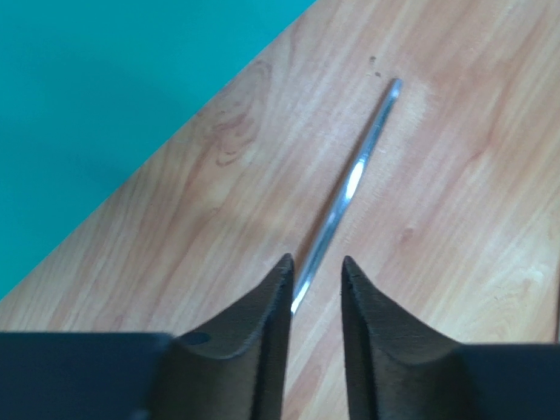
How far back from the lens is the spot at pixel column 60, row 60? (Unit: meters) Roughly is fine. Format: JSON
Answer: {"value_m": 0.15}
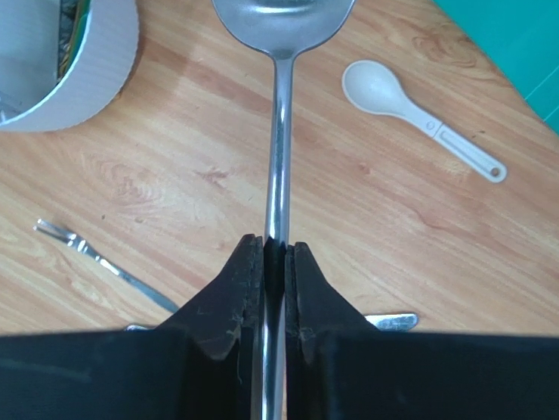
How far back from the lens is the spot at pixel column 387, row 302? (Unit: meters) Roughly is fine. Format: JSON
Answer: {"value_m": 0.36}
